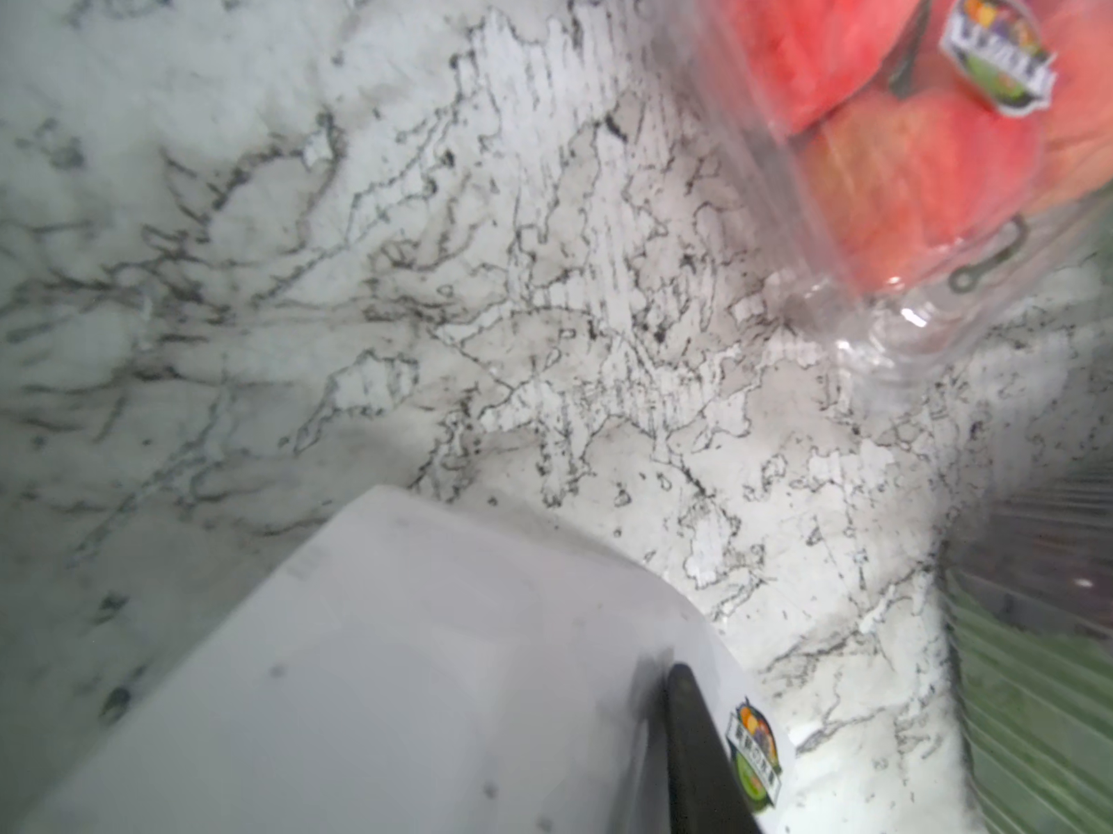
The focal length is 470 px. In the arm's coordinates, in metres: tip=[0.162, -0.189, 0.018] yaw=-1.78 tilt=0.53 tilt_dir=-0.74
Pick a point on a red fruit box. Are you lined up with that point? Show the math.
Red fruit box: pixel (936, 134)
Where the gripper would land: (611, 661)
Gap right in the image ~ 0.046 m
Gap up in the image ~ 0.097 m
Image right, in the arm's axes = (cos(yaw), sin(yaw)) = (cos(-1.78), sin(-1.78)) = (-0.208, -0.978)
Image up, in the arm's axes = (-sin(yaw), cos(yaw)) = (0.978, -0.208)
Move = gap right * image right + gap up * image up = 0.046 * (-0.208, -0.978) + 0.097 * (0.978, -0.208) = (0.085, -0.065) m
New position = tip + move = (0.162, -0.189) + (0.085, -0.065) = (0.247, -0.254) m
Distance to move = sqrt(0.085**2 + (-0.065)**2) = 0.107 m
Lined up (within 0.02 m)? 0.107 >= 0.02, so no
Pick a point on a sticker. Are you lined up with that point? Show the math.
Sticker: pixel (992, 44)
Where the gripper would land: (611, 661)
Gap right in the image ~ 0.055 m
Gap up in the image ~ 0.111 m
Image right, in the arm's axes = (cos(yaw), sin(yaw)) = (cos(-1.78), sin(-1.78)) = (-0.208, -0.978)
Image up, in the arm's axes = (-sin(yaw), cos(yaw)) = (0.978, -0.208)
Move = gap right * image right + gap up * image up = 0.055 * (-0.208, -0.978) + 0.111 * (0.978, -0.208) = (0.097, -0.077) m
New position = tip + move = (0.162, -0.189) + (0.097, -0.077) = (0.259, -0.266) m
Distance to move = sqrt(0.097**2 + (-0.077)**2) = 0.124 m
Lined up (within 0.02 m)? 0.124 >= 0.02, so no
